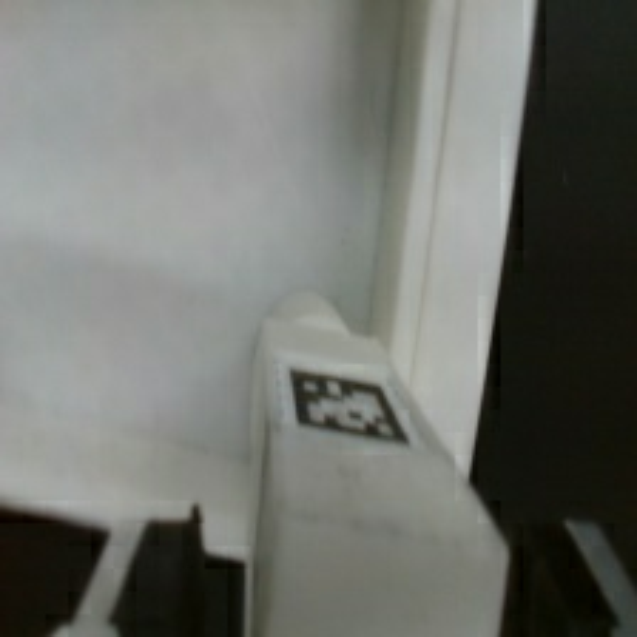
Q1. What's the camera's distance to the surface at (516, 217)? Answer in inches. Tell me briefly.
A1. 6.1 in or so.

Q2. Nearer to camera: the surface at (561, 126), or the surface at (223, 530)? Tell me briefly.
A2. Going with the surface at (223, 530).

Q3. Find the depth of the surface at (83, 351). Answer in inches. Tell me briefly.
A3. 5.4 in.

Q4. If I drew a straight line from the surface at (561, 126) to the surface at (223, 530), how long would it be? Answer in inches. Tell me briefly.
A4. Roughly 5.2 in.

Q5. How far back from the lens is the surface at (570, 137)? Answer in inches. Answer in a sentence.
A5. The depth is 6.1 in.

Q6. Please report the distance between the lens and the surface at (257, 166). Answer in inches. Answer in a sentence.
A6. The surface at (257, 166) sits about 5.5 in away.

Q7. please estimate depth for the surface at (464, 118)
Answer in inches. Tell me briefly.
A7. About 4.7 in.

